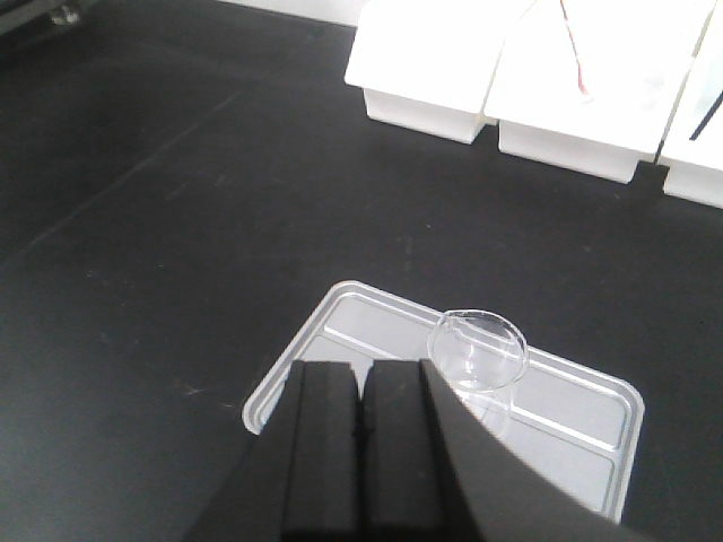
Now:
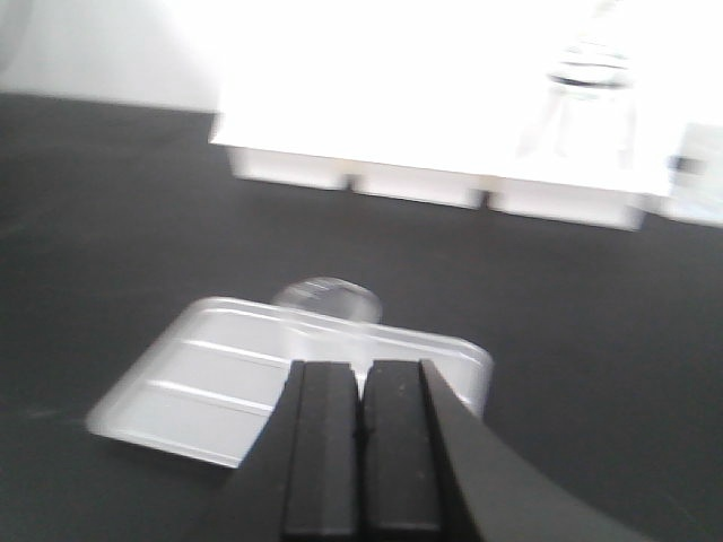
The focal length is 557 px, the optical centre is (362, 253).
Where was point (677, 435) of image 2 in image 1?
out of view
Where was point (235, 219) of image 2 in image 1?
[364, 175]
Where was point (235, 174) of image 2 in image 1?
[362, 112]
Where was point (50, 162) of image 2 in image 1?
[173, 78]
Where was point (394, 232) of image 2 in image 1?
[538, 211]
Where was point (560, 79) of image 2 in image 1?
out of view
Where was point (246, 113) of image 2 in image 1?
[381, 47]
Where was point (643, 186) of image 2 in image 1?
out of view
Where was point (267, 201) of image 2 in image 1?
[397, 154]
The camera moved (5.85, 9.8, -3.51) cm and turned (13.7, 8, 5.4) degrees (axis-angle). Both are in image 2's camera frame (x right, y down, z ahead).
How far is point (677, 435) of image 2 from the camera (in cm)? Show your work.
In image 1: out of view, so can't triangulate
Depth by eye ≈ 34.9 cm
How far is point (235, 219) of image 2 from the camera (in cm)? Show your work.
In image 1: (364, 175)
Lens distortion: small
Corrected for the turn = (364, 175) rotated by (-13.7, -8, -5.4) degrees = (285, 313)
Parallax in y = 313 - 219 = 94 px
Pixels from centre = 313 - 253 = 60 px
Depth = (focal length · move down - pixels from centre · move ahead) / parallax = (557 · 9.8 - 60 · (-3.51)) / 94 = (5458.6 - (-210.6)) / 94 = 5669.2 / 94 = 60.3 cm
